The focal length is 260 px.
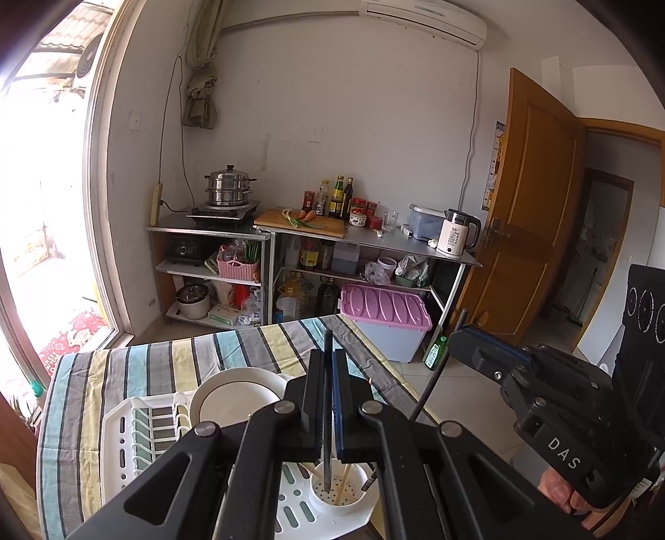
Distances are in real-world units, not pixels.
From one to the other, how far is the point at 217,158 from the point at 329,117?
0.76 meters

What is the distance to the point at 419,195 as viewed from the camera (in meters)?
1.48

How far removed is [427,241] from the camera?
137.6 cm

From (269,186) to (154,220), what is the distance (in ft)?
2.42

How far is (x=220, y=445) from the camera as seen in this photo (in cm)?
6.6

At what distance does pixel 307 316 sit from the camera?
67.67 inches

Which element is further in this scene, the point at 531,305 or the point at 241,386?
the point at 531,305

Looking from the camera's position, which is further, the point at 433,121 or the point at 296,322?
the point at 433,121

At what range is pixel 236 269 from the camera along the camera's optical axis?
1261 mm

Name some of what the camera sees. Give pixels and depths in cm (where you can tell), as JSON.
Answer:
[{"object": "round cup", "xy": [339, 496], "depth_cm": 22.2}, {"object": "striped counter", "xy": [137, 366], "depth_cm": 38.4}, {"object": "white dish rack", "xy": [137, 432], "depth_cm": 26.1}, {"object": "chopstick", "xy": [328, 465]}]

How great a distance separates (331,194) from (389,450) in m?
1.57

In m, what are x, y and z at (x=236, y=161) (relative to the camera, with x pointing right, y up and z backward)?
(-0.595, 0.829, -1.414)

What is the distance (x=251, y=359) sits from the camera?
0.47m

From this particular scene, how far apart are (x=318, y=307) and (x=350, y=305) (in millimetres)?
360

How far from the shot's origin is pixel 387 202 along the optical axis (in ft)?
4.96

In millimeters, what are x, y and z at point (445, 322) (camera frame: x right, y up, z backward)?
(758, -206, -1539)

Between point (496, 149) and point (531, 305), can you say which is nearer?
point (496, 149)

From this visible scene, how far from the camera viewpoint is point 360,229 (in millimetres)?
1396
